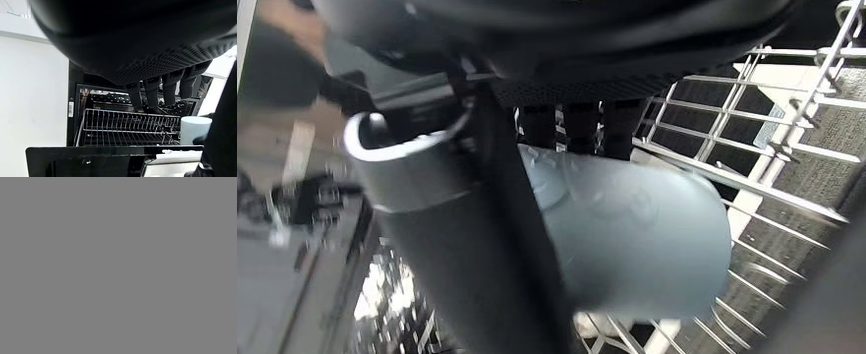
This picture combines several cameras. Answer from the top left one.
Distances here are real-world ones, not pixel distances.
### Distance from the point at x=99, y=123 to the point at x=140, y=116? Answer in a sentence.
A straight line from the point at x=140, y=116 to the point at x=99, y=123 would be 9.3 inches long.

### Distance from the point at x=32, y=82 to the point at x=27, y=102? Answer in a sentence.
A straight line from the point at x=27, y=102 to the point at x=32, y=82 would be 3.6 inches long.

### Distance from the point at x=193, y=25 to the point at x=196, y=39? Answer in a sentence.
A straight line from the point at x=196, y=39 to the point at x=193, y=25 would be 0.5 inches long.

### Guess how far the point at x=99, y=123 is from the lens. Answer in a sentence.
The point at x=99, y=123 is at a depth of 23.5 inches.

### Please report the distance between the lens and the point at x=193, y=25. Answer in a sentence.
Relative to the camera, the point at x=193, y=25 sits at a depth of 2.0 inches.

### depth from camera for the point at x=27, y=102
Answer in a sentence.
Relative to the camera, the point at x=27, y=102 sits at a depth of 17.3 inches.

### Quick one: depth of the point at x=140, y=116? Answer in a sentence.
The z-distance from the camera to the point at x=140, y=116 is 25.8 inches.

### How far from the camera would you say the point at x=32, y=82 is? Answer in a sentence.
The camera sees the point at x=32, y=82 at a depth of 16.2 inches.

